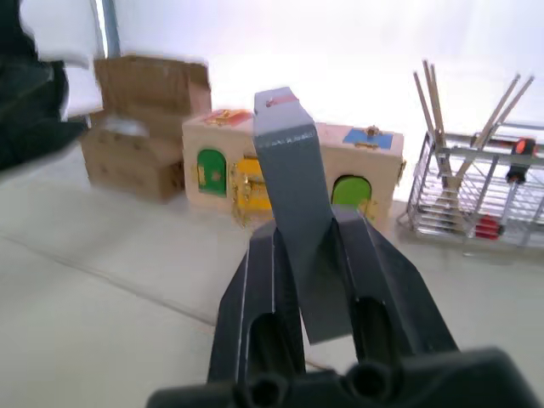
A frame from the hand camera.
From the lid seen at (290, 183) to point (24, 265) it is 39.6 centimeters.
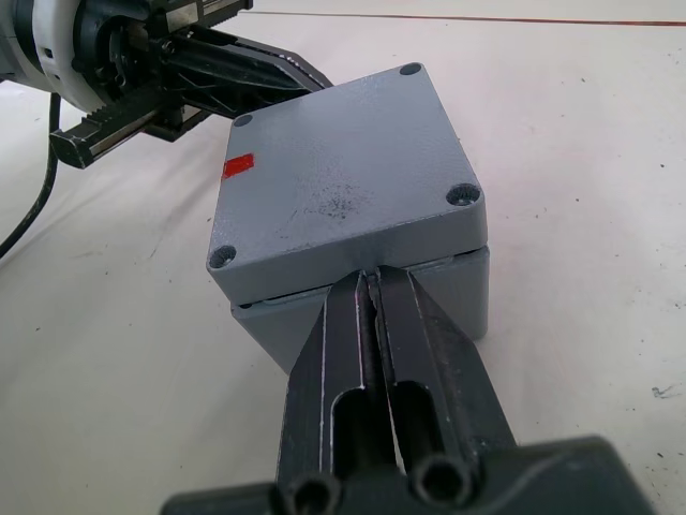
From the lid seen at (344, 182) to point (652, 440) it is 10.6 centimeters.
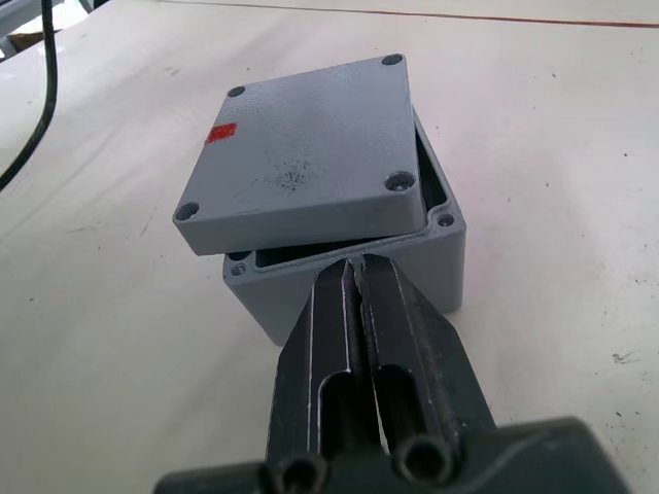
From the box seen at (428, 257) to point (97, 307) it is 13.2 centimeters.
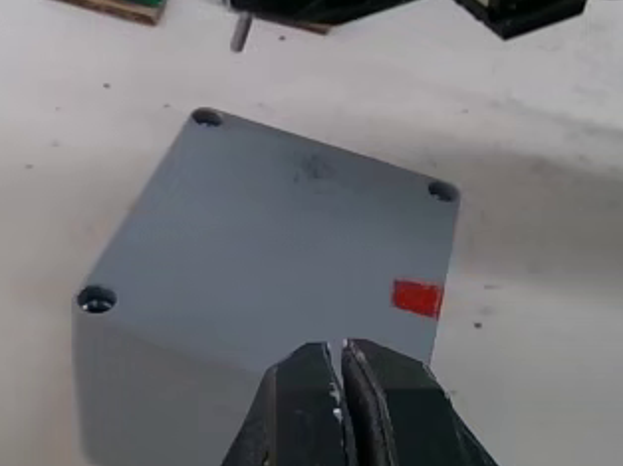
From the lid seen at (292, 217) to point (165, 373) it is 4.7 centimeters.
